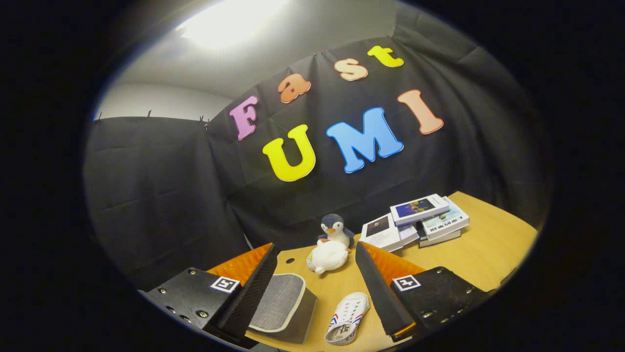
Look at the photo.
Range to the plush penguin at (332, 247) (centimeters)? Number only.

59

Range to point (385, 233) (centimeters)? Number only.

55

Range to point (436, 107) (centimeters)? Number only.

63

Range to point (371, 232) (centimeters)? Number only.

62

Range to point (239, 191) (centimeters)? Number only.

109

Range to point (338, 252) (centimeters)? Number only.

56

